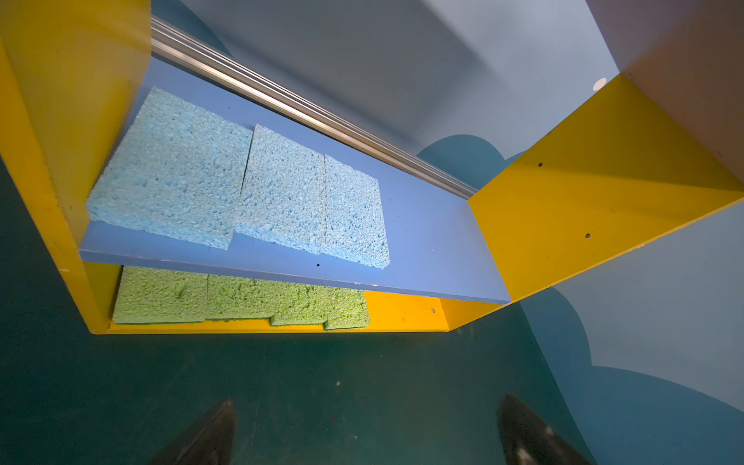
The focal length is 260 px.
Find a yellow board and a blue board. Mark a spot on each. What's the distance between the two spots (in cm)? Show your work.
Yellow board: at (616, 179), depth ≈ 33.2 cm
Blue board: at (443, 264), depth ≈ 35.2 cm
Offset across the image ≈ 23.8 cm
Depth offset = 35.2 − 33.2 = 2.0 cm
Total distance = √(offset across the image² + depth offset²) = √(23.8² + 2.0²) = 23.9 cm
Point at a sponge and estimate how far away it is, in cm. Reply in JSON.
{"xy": [166, 189], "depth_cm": 17.3}
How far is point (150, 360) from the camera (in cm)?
25.0
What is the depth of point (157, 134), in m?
0.188
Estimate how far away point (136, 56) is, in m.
0.197
